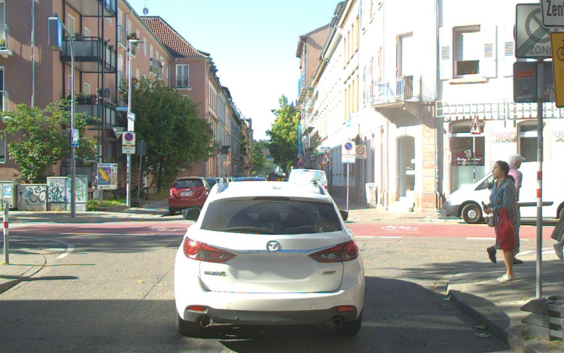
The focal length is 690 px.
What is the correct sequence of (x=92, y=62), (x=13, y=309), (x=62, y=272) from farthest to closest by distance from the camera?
(x=92, y=62) → (x=62, y=272) → (x=13, y=309)

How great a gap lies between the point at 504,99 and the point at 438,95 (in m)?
2.55

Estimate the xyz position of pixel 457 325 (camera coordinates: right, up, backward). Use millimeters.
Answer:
(1872, -1510, -7310)

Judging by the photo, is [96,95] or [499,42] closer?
[499,42]

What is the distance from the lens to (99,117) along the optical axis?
3267cm

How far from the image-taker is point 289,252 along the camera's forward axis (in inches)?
226

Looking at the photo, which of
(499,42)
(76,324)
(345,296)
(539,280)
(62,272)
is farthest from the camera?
(499,42)

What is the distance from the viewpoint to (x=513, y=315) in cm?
726

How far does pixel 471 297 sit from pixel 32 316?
5.15 meters

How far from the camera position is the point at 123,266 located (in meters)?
11.4

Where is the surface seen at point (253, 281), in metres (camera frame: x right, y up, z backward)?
(-0.23, -0.84, -5.78)

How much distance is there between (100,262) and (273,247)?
274 inches

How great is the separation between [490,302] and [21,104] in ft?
91.3

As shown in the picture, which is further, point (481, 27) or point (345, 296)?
point (481, 27)

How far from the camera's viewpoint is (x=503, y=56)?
2646 centimetres

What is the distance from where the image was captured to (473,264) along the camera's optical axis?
11.8 metres

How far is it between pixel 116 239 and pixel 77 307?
7.63 metres

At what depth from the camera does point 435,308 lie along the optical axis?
816 cm

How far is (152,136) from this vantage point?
4043 centimetres

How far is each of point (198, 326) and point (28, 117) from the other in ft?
78.9

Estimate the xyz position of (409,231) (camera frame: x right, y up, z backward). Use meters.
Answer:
(3.36, -1.37, -18.11)

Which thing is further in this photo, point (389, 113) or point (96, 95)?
point (96, 95)

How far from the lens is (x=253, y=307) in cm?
568
